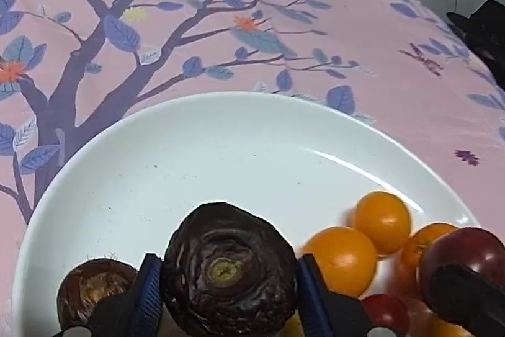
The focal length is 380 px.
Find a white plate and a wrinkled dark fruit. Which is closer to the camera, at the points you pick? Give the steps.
White plate: pixel (293, 161), depth: about 23.4 cm
Wrinkled dark fruit: pixel (227, 273), depth: about 10.9 cm
Depths: 10.9 < 23.4
Closer: wrinkled dark fruit
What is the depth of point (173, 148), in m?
0.209
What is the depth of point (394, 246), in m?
0.191
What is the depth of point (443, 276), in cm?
11.9
